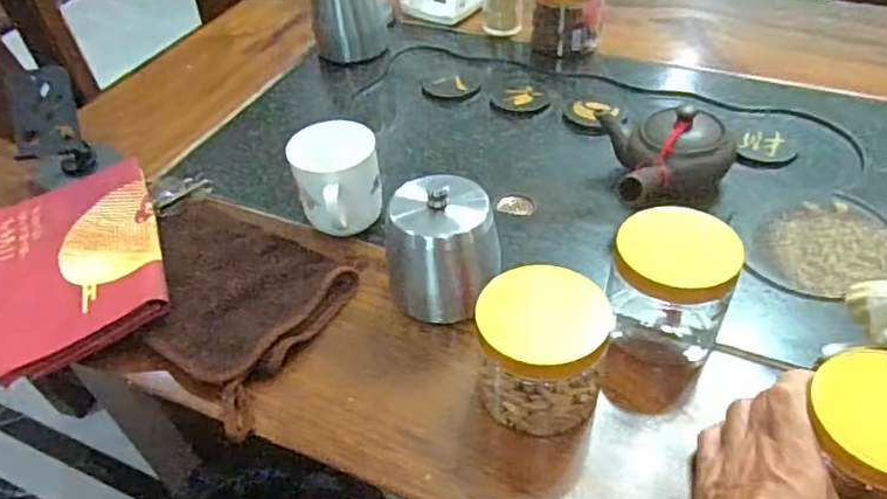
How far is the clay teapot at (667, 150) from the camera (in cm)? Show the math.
Endpoints: (613, 151), (737, 151)
True span ≈ 11.3 cm
Apparent span = 737 - 613 = 124 px
Focal length ≈ 660 px
Distance = focal length * true span / apparent span = 660 * 11.3 / 124 = 60.1 cm
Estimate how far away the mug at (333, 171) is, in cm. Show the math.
Endpoints: (335, 119), (335, 237)
True span ≈ 10.2 cm
Apparent span = 237 - 119 = 118 px
Distance = focal length * true span / apparent span = 660 * 10.2 / 118 = 57.1 cm
